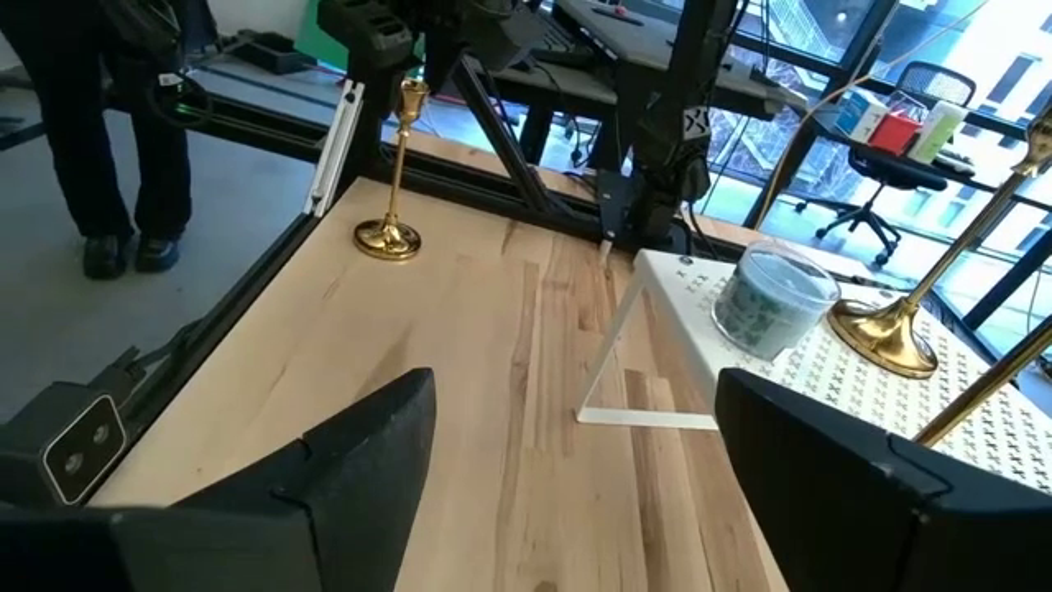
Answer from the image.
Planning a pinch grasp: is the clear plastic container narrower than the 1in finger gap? Nope.
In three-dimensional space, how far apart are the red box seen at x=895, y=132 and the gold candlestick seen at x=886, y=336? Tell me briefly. My estimate is 86.7in.
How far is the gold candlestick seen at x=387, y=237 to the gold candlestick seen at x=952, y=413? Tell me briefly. My estimate is 18.4in.
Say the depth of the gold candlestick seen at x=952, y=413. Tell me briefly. 7.4in.
